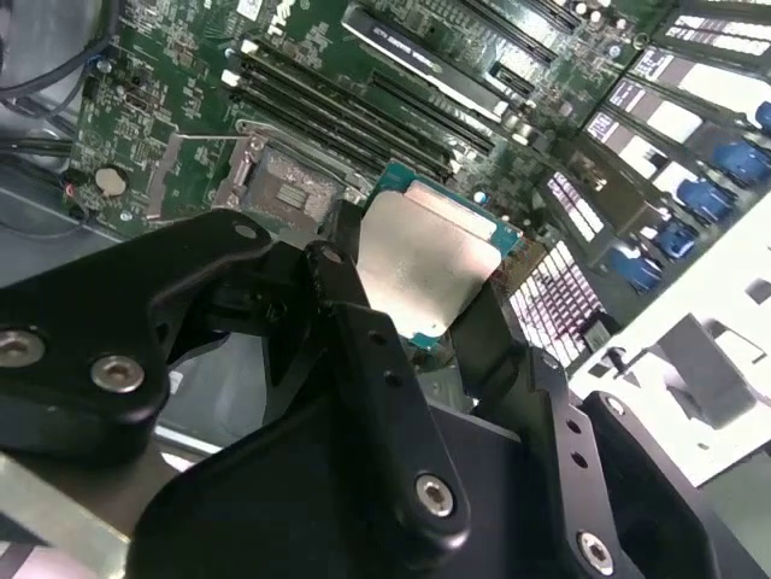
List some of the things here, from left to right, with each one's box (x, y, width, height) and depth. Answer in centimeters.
- green motherboard: [72, 0, 597, 236], 30.2 cm
- blue chair: [608, 247, 53, 46], 21.9 cm
- blue chair: [652, 220, 46, 39], 21.7 cm
- blue chair: [676, 180, 58, 43], 20.3 cm
- blue chair: [713, 140, 58, 46], 19.2 cm
- blue chair: [755, 101, 16, 33], 19.1 cm

